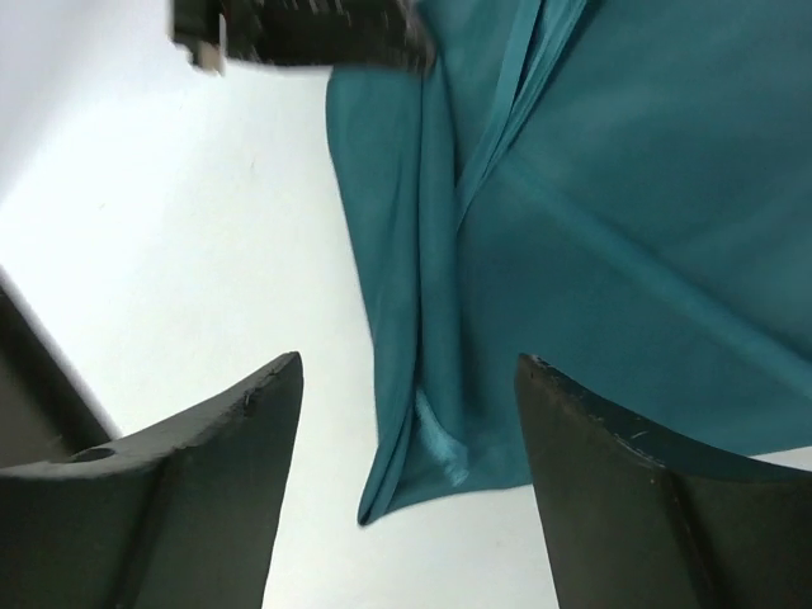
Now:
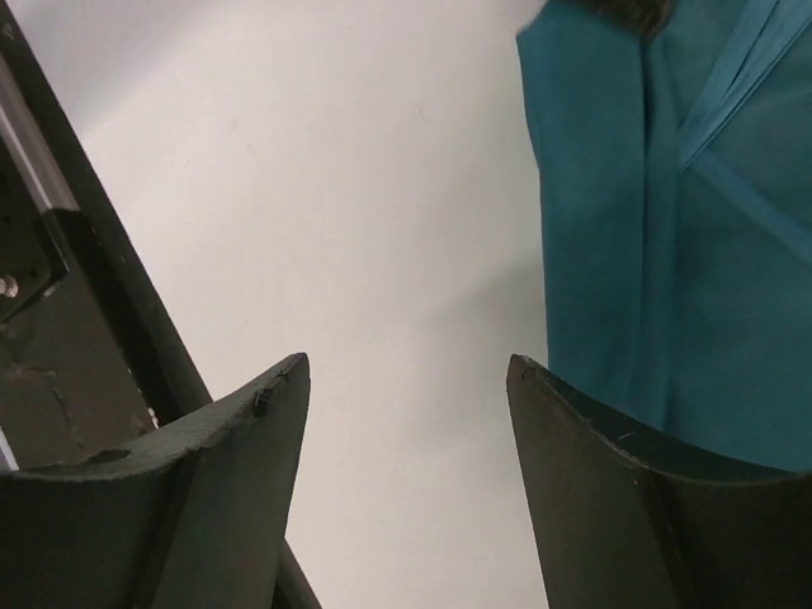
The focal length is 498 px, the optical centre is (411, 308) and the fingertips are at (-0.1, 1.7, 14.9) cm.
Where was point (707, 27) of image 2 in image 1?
[483, 48]
